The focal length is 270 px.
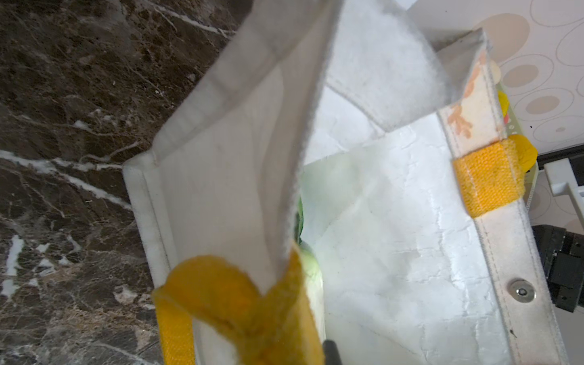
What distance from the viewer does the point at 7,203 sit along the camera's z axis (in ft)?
0.686

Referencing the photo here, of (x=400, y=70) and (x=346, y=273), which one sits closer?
(x=400, y=70)

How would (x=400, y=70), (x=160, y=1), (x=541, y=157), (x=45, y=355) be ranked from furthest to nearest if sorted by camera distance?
(x=541, y=157) → (x=160, y=1) → (x=45, y=355) → (x=400, y=70)

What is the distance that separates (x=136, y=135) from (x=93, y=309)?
0.458 feet

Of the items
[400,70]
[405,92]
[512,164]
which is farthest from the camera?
[512,164]

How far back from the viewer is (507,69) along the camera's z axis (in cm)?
53.3

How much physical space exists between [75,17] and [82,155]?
115 millimetres

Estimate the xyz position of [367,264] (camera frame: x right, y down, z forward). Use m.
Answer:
(0.072, 0.073, 0.245)

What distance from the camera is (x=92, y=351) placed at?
21.0 centimetres

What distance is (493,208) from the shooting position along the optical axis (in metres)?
0.172

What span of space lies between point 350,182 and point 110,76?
0.754 ft

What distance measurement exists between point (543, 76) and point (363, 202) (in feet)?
1.907

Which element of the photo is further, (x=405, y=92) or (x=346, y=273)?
(x=346, y=273)

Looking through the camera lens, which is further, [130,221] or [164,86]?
[164,86]

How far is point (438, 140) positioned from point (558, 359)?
0.160 meters

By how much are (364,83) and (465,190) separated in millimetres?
123

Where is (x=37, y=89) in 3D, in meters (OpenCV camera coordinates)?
(-0.198, -0.067, 0.233)

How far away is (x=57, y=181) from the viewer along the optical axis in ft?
0.739

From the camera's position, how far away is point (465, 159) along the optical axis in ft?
0.555

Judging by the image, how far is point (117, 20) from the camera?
0.900ft

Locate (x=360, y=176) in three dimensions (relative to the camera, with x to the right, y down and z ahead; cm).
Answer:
(5.7, -0.4, 22.1)

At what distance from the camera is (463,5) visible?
45.3cm

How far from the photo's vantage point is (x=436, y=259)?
0.205 meters
